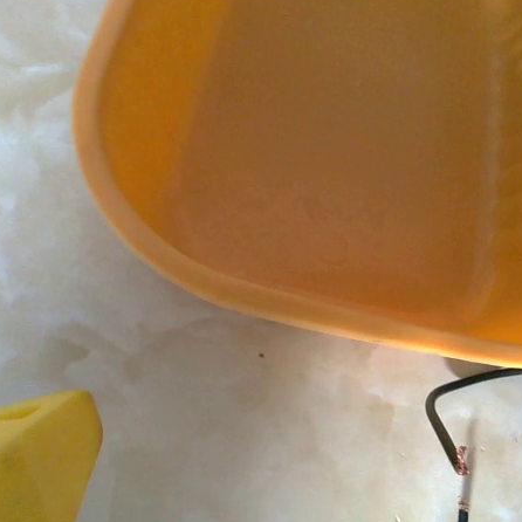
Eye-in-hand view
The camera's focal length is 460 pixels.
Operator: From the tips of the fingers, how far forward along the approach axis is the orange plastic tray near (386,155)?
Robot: 127mm or so.
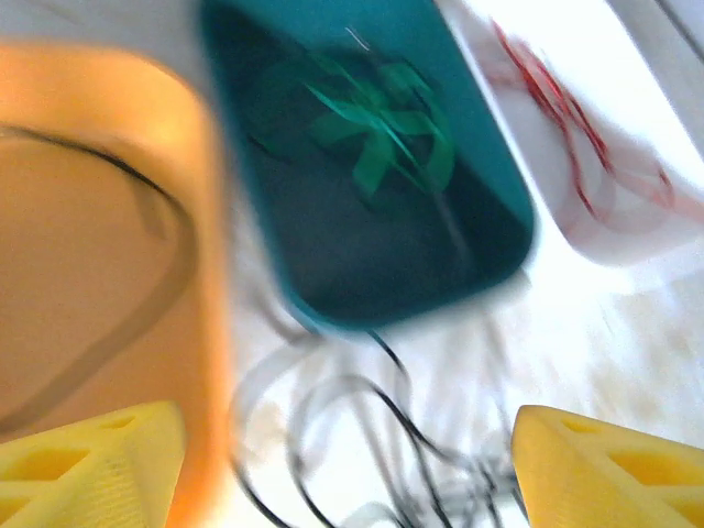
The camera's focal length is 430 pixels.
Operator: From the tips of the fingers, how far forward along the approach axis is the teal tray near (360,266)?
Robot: 186mm or so.
